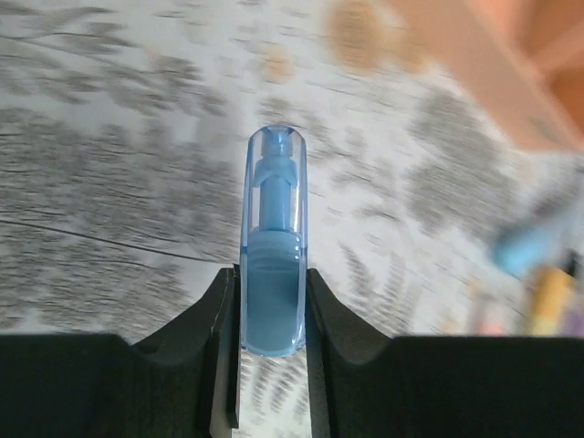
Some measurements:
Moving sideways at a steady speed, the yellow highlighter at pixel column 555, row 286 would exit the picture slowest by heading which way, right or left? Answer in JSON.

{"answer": "left"}

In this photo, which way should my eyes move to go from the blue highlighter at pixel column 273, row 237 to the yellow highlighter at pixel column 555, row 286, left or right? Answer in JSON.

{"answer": "right"}

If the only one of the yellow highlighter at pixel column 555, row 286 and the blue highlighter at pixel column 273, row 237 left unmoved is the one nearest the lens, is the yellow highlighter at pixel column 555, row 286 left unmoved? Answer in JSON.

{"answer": "no"}

